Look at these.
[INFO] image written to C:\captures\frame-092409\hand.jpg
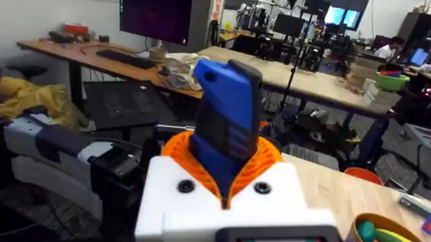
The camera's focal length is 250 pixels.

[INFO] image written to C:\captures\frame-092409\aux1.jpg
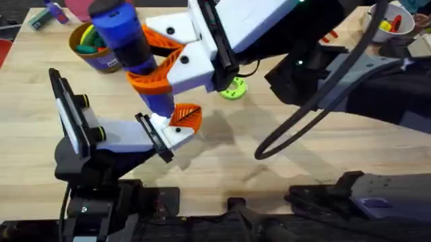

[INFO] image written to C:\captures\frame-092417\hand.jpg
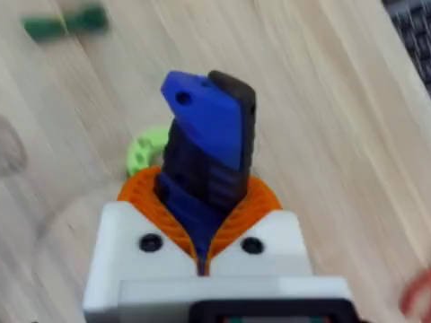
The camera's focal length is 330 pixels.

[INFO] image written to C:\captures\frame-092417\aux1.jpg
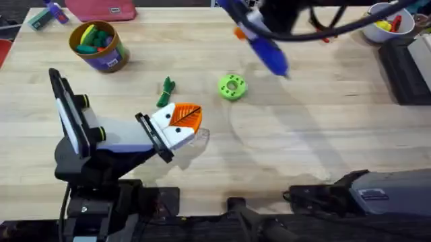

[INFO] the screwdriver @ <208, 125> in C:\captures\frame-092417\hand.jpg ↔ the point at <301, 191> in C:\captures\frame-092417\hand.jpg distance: 0.33 m
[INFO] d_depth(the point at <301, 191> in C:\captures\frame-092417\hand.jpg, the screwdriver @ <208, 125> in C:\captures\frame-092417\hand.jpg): 0.30 m
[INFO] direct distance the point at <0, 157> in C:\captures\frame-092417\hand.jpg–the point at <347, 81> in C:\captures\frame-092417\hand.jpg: 0.47 m
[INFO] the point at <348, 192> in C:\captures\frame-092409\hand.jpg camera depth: 0.74 m
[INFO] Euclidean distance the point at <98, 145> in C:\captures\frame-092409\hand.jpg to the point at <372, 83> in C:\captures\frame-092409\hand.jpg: 2.15 m
